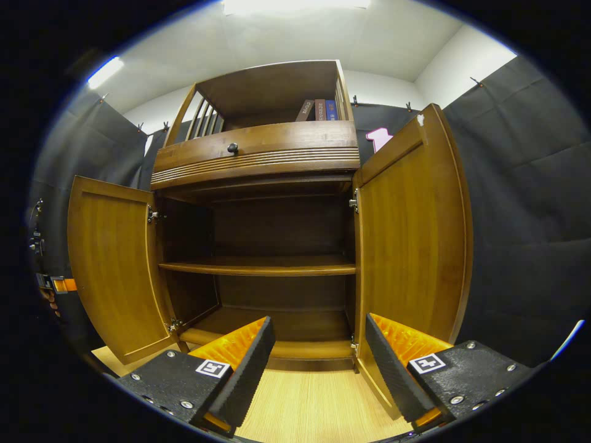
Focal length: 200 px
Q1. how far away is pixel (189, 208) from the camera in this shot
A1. Close to 70.2 cm.

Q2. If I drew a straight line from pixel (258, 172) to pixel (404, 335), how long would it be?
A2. Looks like 43.1 cm.

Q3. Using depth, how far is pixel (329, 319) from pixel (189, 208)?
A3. Looks like 75.5 cm.

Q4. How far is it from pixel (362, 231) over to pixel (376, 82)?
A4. Looks like 253.3 cm.

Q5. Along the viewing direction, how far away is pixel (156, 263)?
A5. 48.6 cm, roughly.

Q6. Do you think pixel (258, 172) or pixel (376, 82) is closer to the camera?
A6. Pixel (258, 172) is closest.

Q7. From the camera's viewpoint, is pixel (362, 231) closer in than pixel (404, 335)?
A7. no

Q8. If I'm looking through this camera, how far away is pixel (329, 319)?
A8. Looks like 71.2 cm.

